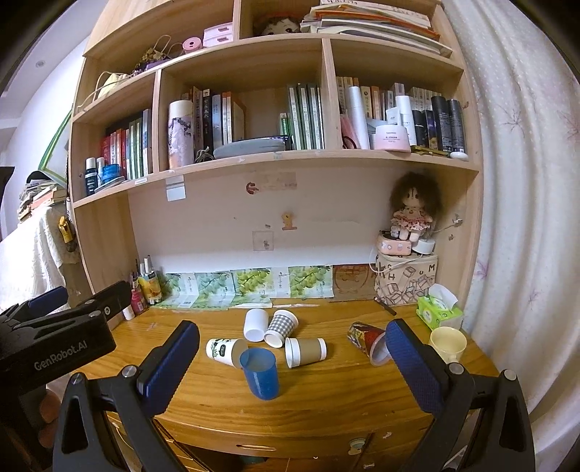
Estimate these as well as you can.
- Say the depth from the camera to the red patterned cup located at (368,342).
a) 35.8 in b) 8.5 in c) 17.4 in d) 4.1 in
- c
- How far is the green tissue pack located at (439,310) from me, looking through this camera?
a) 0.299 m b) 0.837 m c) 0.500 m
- c
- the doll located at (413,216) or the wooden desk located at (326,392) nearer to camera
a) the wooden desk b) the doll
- a
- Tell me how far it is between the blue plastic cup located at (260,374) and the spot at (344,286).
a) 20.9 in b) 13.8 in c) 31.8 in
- a
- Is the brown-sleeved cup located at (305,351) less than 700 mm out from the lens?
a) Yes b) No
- a
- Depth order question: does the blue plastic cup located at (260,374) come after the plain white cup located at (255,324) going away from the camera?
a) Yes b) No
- b
